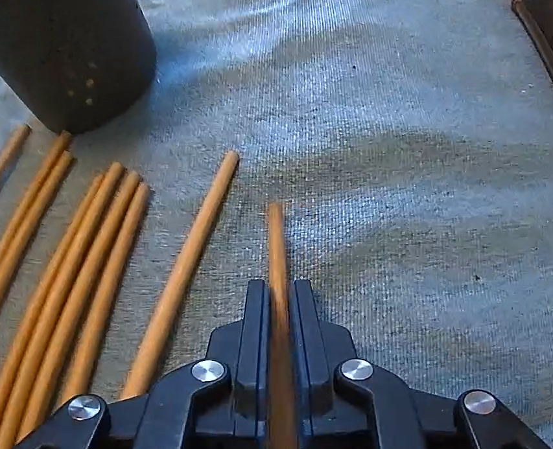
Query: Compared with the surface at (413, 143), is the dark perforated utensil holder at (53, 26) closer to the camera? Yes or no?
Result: Yes.
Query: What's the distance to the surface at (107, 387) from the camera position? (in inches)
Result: Around 5 inches.
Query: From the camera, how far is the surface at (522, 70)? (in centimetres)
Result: I'd estimate 16 centimetres.
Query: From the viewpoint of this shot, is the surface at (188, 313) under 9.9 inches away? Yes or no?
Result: Yes.
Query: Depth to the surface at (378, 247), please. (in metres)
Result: Depth: 0.14 metres.
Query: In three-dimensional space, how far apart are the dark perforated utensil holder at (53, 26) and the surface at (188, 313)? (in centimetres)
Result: Just about 12 centimetres.
